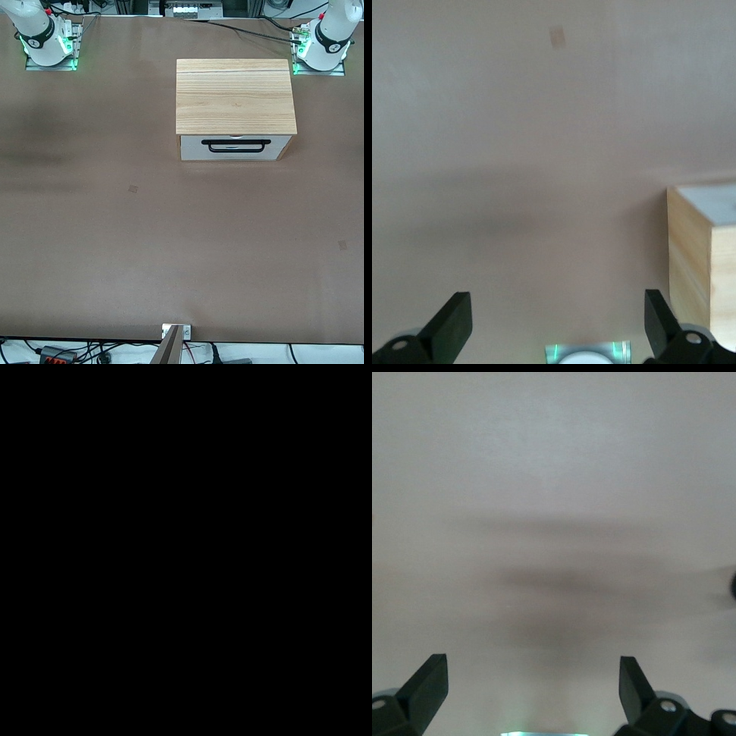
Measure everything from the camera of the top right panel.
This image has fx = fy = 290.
[request] Determine whether the spot at pixel (468, 329) is positioned at a distance of less than 20cm from the camera. True or false?
[reply] true
[request] In this image, which is closer: the spot at pixel (401, 23) or the spot at pixel (529, 353)? Tell me briefly.
[reply] Looks like the spot at pixel (401, 23).
[request] Distance from the spot at pixel (529, 353) to the spot at pixel (638, 112)? [cm] A rough figure will do. Tell me briefly.
[reply] Around 57cm, point to point.
[request] How far off is the spot at pixel (518, 323) from the spot at pixel (481, 149)? [cm] A rough figure will do. Tell me briefly.
[reply] I get 39cm.
[request] Report the depth value at the spot at pixel (481, 149). [cm] A rough figure will do. Tell me briefly.
[reply] Maybe 56cm.
[request] What margin of depth does the spot at pixel (518, 323) have over the spot at pixel (638, 112)? [cm] A rough figure will do. Tell me briefly.
[reply] My estimate is 13cm.
